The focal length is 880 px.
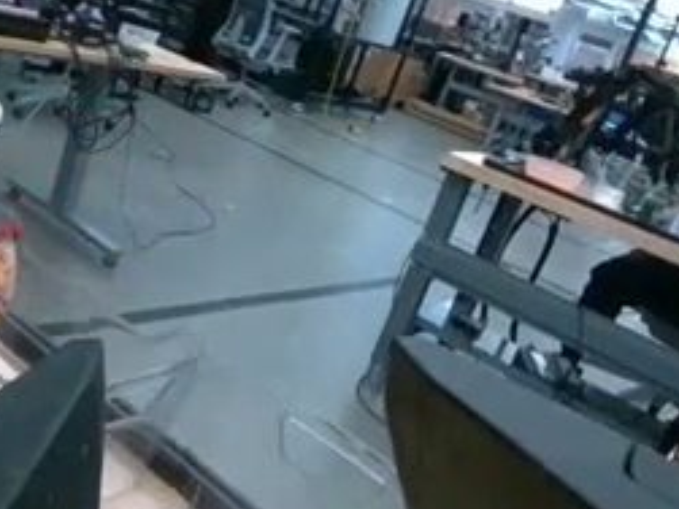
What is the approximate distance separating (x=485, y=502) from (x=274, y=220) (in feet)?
14.302

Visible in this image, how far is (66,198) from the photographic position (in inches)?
130.38

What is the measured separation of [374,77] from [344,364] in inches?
129.88

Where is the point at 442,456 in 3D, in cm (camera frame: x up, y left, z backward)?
(-2.0, -1.0, -9.4)

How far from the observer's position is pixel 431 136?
5.888 m

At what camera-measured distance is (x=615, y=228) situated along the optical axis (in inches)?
101.12

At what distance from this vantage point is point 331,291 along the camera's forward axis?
3760 millimetres

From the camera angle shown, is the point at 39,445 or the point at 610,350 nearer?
the point at 39,445

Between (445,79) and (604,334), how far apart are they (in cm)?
345.8

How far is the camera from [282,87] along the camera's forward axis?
593.0 cm

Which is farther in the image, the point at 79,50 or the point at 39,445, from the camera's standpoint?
the point at 79,50

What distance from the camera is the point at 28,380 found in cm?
8.6

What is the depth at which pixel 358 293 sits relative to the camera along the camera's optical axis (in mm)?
3840

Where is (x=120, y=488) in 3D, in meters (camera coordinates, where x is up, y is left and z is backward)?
(-0.155, 0.145, -0.565)

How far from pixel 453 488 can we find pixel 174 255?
343.8 cm

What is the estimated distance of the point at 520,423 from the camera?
0.276 feet

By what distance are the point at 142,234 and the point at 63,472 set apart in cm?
355.6

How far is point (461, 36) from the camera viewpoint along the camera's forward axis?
574.4 cm

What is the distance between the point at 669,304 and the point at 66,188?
2103 mm

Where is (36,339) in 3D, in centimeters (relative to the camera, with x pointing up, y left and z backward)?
(-6.9, 24.2, -66.9)

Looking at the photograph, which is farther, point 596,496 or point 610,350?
point 610,350
